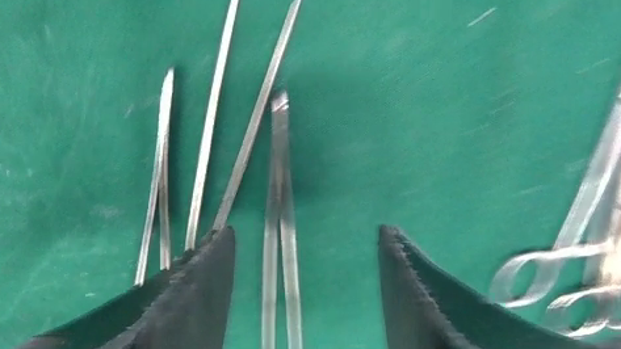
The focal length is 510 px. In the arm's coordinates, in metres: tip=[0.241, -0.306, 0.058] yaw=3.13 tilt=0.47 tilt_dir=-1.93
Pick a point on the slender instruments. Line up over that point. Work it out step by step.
Slender instruments: pixel (280, 226)
Spot straight below the gripper: (294, 183)
Gap right in the image ≈ -0.006 m
Gap up in the image ≈ -0.017 m
Image right, in the arm's axes = (cos(yaw), sin(yaw)) = (cos(3.13), sin(3.13)) = (-1.000, 0.012)
Image up, in the arm's axes = (-sin(yaw), cos(yaw)) = (-0.012, -1.000)
Move = gap right · image right + gap up · image up = -0.006 · (-1.000, 0.012) + (-0.017) · (-0.012, -1.000) = (0.006, 0.017) m
Goal = tip + move = (0.241, -0.306) + (0.006, 0.017) = (0.247, -0.289) m
Length of the move = √(0.006² + 0.017²) = 0.018 m
Lined up before the move (within 0.02 m)? 0.018 < 0.02, so yes
